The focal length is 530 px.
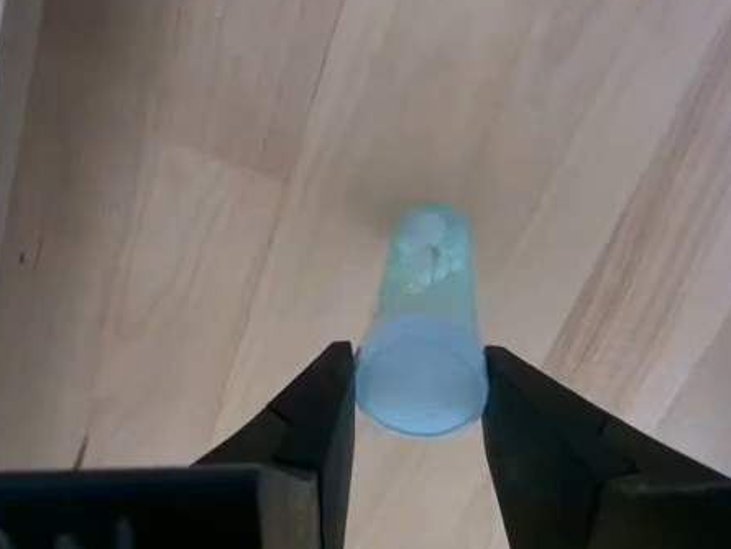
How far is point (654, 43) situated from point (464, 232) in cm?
6.9

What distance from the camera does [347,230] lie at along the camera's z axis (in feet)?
0.509

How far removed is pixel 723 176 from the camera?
147mm

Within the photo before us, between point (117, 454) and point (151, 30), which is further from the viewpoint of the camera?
point (117, 454)

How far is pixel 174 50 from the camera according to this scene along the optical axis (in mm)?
140

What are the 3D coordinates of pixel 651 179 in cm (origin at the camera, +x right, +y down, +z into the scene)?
(8.0, -2.7, 14.7)

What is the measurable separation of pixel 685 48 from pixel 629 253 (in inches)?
2.22

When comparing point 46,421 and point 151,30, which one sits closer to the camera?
point 151,30

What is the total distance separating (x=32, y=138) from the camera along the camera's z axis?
5.88 inches

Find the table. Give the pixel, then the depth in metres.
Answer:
[176,194], 0.153 metres

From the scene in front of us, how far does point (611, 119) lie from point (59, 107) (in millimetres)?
150

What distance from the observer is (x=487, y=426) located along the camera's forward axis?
0.095m

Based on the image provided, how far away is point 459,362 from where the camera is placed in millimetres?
93

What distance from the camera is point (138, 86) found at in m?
0.144

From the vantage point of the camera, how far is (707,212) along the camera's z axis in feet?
0.493

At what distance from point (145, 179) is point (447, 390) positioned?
0.108 metres

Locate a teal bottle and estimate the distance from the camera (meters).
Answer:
(419, 346), 0.094 meters

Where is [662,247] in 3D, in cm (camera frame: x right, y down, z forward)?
(8.8, -0.8, 15.4)
